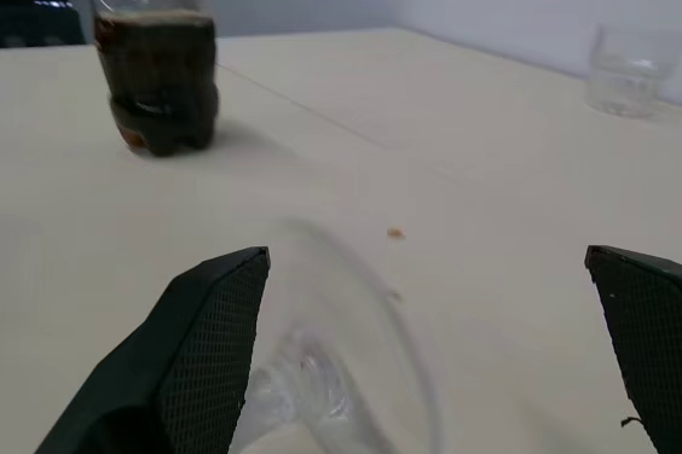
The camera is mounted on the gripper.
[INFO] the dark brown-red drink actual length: 8.0 cm.
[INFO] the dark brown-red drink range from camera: 26.1 cm.
